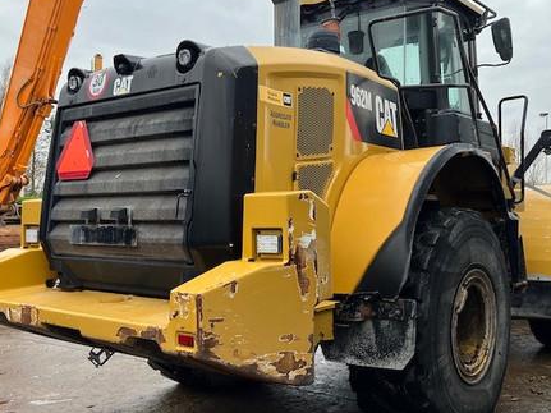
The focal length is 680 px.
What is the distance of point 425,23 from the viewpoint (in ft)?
14.8

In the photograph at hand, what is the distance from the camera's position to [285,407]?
14.3 feet

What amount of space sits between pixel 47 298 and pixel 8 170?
23.4 ft

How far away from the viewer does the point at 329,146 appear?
3505 millimetres

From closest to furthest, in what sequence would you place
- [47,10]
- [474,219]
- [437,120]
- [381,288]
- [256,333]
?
[256,333]
[381,288]
[474,219]
[437,120]
[47,10]

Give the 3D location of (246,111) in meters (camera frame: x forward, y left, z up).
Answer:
(3.21, 0.14, 0.45)

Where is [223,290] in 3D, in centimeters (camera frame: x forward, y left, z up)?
(263, 20, -32)

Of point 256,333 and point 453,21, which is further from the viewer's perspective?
point 453,21

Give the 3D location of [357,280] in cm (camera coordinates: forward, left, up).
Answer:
(319, -39, -35)

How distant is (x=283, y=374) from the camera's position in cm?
276

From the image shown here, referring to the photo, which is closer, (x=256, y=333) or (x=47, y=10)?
(x=256, y=333)

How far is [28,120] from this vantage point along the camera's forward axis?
10024mm

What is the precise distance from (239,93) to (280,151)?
0.35m

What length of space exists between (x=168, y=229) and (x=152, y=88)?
0.76m

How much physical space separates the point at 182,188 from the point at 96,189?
0.73 m

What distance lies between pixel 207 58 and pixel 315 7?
7.68 feet

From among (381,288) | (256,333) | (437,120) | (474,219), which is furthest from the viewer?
(437,120)

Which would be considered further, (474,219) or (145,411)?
(145,411)

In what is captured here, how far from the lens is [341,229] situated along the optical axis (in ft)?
10.9

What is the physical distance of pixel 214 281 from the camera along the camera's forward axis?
106 inches

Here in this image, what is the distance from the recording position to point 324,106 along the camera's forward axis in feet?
11.5

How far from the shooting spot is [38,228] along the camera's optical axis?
13.7 feet

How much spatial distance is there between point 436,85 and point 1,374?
409cm
